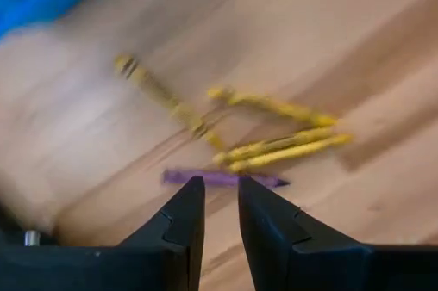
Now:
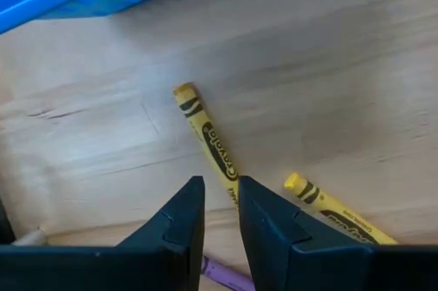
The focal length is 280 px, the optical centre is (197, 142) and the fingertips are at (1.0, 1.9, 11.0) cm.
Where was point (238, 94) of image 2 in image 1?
[158, 48]
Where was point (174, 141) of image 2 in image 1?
[125, 99]
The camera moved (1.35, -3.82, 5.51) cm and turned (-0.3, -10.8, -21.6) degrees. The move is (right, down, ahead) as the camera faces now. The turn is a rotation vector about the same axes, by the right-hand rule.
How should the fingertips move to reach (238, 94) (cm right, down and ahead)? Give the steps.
In image 1: (158, 48)
Lens distortion: small
Without the rotation = (158, 48) rotated by (0.3, 10.8, 21.6) degrees = (248, 48)
Parallax in y = 48 - 94 = -46 px
Pixels from centre = 48 - 142 = -94 px
Depth = (focal length × move down - pixels from centre × move ahead) / parallax = (280 × (-3.82) - (-94) × 5.51) / (-46) = (-1069.6 - (-517.94)) / (-46) = -551.66 / (-46) = 12.0 cm
Right of the camera = (x - centre x) × depth / focal length = (238 - 197) × 12.0 / 280 = 1.8 cm
Down from the camera = (y - centre y) × depth / focal length = (94 - 142) × 12.0 / 280 = -2.1 cm
Offset = (right, down, depth) - fingertips = (1.8, -2.1, 12.0) - (1.0, 1.9, 11.0) = (0.8, -4.0, 1.0) cm
Between the fingers? no
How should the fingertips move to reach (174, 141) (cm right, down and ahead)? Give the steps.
In image 1: (125, 99)
Lens distortion: small
Without the rotation = (125, 99) rotated by (0.3, 10.8, 21.6) degrees = (198, 85)
Parallax in y = 85 - 141 = -56 px
Pixels from centre = 85 - 142 = -57 px
Depth = (focal length × move down - pixels from centre × move ahead) / parallax = (280 × (-3.82) - (-57) × 5.51) / (-56) = (-1069.6 - (-314.07)) / (-56) = -755.53 / (-56) = 13.5 cm
Right of the camera = (x - centre x) × depth / focal length = (174 - 197) × 13.5 / 280 = -1.1 cm
Down from the camera = (y - centre y) × depth / focal length = (141 - 142) × 13.5 / 280 = 0.0 cm
Offset = (right, down, depth) - fingertips = (-1.1, 0.0, 13.5) - (1.0, 1.9, 11.0) = (-2.1, -1.9, 2.5) cm
Between the fingers? no
